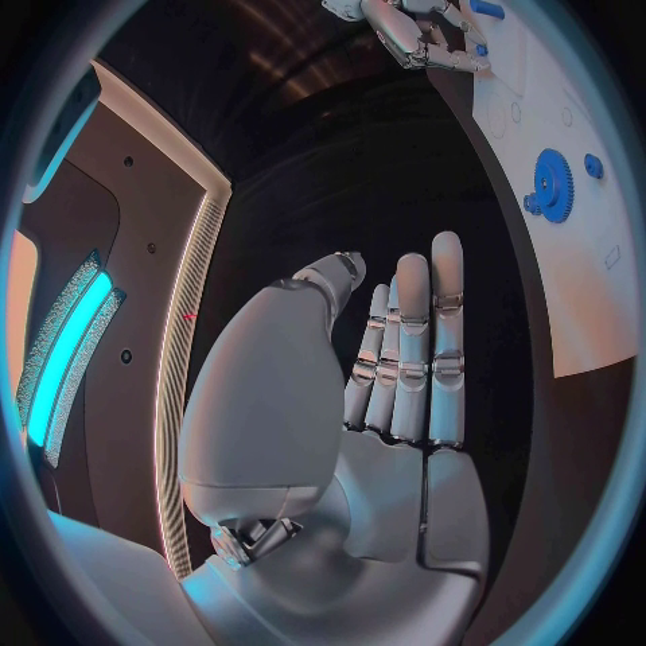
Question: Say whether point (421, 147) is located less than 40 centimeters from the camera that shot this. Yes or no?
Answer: No

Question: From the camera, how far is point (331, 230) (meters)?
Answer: Roughly 0.822 meters

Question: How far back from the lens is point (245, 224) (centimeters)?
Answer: Roughly 119.6 centimeters

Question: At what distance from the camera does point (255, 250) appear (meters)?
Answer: Roughly 1.072 meters

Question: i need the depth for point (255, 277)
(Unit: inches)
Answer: Roughly 40.3 inches

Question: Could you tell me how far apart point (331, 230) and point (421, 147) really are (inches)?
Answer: Roughly 23.2 inches

